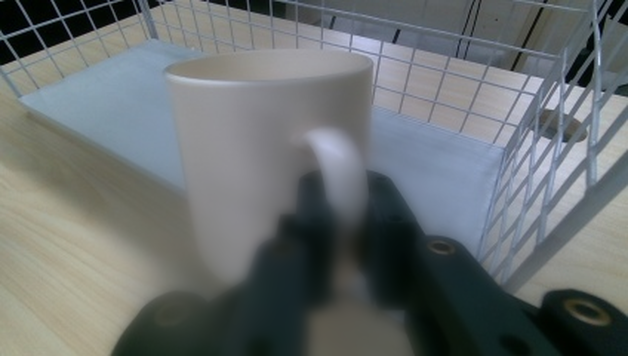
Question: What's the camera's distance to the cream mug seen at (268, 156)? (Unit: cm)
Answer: ~9.9 cm.

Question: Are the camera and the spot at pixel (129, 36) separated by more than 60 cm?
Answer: No.

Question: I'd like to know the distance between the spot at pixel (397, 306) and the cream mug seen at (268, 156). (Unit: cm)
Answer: ~5.6 cm.

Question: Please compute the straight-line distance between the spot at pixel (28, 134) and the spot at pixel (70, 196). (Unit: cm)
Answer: ~10.5 cm.

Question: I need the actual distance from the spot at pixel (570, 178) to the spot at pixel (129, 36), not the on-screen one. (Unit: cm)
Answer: ~49.4 cm.

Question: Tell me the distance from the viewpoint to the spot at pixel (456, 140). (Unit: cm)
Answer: ~25.0 cm.

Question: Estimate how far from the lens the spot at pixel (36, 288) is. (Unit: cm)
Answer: ~18.1 cm.

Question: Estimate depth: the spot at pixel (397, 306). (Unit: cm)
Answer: ~8.1 cm.

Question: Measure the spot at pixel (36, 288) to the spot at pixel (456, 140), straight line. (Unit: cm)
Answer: ~29.3 cm.

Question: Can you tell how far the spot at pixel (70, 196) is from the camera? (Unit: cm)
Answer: ~23.0 cm.

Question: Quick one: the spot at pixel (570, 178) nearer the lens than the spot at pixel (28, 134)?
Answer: Yes.

